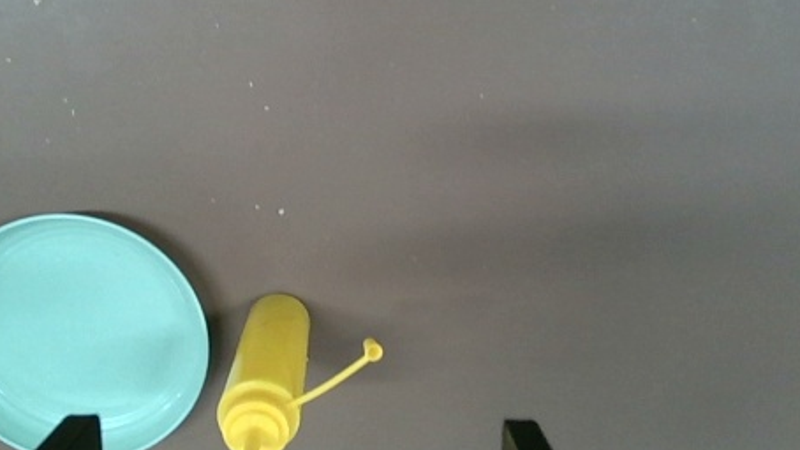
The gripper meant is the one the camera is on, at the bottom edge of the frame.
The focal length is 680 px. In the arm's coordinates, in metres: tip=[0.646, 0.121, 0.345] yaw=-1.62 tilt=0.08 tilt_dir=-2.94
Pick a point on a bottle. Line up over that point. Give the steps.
Bottle: pixel (261, 403)
Spot straight below the gripper: (325, 178)
Offset right in the picture: about -0.035 m
Offset up in the picture: about -0.102 m
Picture right, in the arm's axes = (cos(yaw), sin(yaw)) = (cos(-1.62), sin(-1.62)) = (-0.049, -0.999)
Picture up, in the arm's axes = (-sin(yaw), cos(yaw)) = (0.999, -0.049)
Move = offset right * picture right + offset up * picture up = -0.035 * (-0.049, -0.999) + (-0.102) * (0.999, -0.049) = (-0.100, 0.040) m
Goal = tip + move = (0.646, 0.121) + (-0.100, 0.040) = (0.546, 0.161) m
Distance to move = sqrt((-0.100)^2 + 0.040^2) = 0.108 m
Lined up before moving (within 0.02 m)? 0.108 >= 0.02, so no
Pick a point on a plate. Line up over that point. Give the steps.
Plate: pixel (64, 316)
Spot straight below the gripper: (325, 178)
Offset right in the picture: about -0.200 m
Offset up in the picture: about -0.104 m
Picture right, in the arm's axes = (cos(yaw), sin(yaw)) = (cos(-1.62), sin(-1.62)) = (-0.049, -0.999)
Picture up, in the arm's axes = (-sin(yaw), cos(yaw)) = (0.999, -0.049)
Move = offset right * picture right + offset up * picture up = -0.200 * (-0.049, -0.999) + (-0.104) * (0.999, -0.049) = (-0.094, 0.205) m
Goal = tip + move = (0.646, 0.121) + (-0.094, 0.205) = (0.552, 0.326) m
Distance to move = sqrt((-0.094)^2 + 0.205^2) = 0.226 m
Lined up before moving (within 0.02 m)? 0.226 >= 0.02, so no
